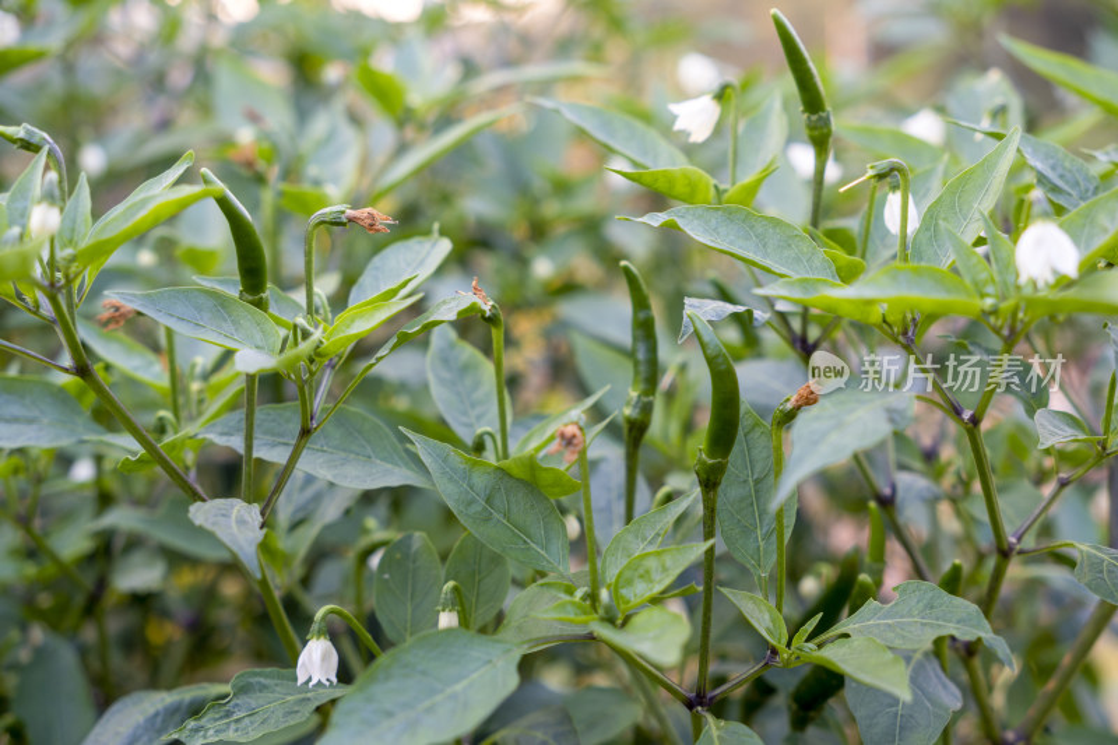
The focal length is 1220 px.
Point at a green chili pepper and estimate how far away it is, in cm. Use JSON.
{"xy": [640, 382], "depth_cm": 33.7}
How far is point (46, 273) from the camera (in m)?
0.283
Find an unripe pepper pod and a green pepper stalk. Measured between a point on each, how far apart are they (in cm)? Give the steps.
Unripe pepper pod: at (243, 245), depth ≈ 29.8 cm
Green pepper stalk: at (713, 467), depth ≈ 29.7 cm
Offset across the image ≈ 12.6 cm
Depth offset = 29.8 − 29.7 = 0.1 cm
Straight-line distance = √(offset across the image² + depth offset²) = √(12.6² + 0.1²) = 12.6 cm
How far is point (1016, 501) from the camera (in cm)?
38.9
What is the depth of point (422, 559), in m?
0.336
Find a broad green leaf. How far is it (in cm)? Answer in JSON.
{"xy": [327, 447], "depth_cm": 33.1}
